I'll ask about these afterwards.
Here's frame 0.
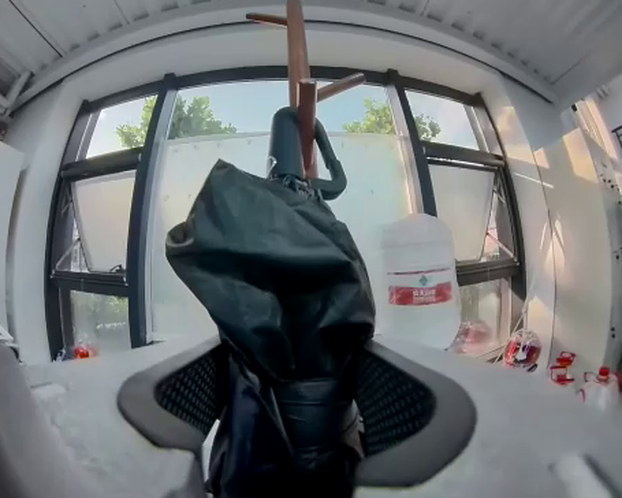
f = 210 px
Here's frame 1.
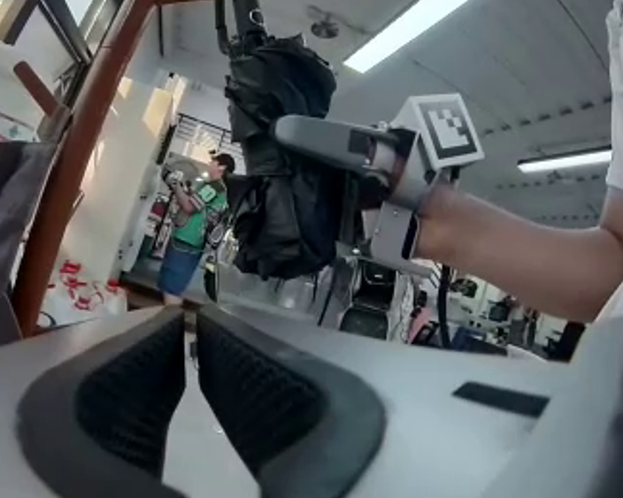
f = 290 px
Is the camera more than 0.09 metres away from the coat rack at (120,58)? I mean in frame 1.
yes
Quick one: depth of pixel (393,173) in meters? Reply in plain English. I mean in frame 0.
Looks like 1.222 metres.
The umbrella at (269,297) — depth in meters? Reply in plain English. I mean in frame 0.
Its depth is about 0.091 metres.
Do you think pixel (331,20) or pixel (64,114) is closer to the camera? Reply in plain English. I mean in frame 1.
Pretty sure it's pixel (64,114).
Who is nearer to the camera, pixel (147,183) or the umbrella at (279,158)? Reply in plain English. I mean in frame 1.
The umbrella at (279,158) is closer.
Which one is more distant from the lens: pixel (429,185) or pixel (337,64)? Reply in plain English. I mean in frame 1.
It's pixel (337,64).
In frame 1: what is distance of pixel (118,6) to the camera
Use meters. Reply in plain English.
1.299 metres.
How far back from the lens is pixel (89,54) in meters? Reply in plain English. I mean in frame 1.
Its depth is about 1.266 metres.
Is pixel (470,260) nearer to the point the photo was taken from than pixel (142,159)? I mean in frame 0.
no
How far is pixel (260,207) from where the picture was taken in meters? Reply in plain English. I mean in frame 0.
About 0.095 metres.
